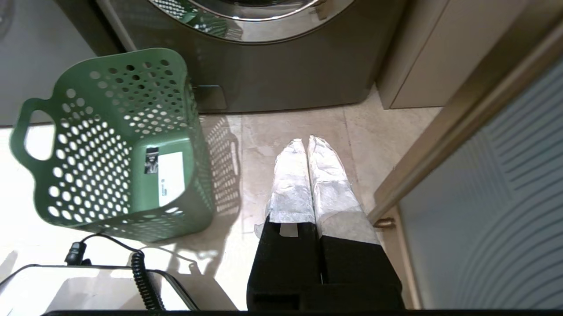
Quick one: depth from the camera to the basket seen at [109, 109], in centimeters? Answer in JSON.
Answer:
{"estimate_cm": 71.9}
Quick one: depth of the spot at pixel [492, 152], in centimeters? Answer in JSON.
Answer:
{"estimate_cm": 36.0}
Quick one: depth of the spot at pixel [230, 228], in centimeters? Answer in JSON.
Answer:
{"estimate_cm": 75.8}
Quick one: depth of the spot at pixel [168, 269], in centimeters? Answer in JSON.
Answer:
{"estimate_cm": 70.7}
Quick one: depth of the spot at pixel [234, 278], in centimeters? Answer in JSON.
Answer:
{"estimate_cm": 70.0}
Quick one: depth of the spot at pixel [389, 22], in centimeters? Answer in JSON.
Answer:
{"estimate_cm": 66.2}
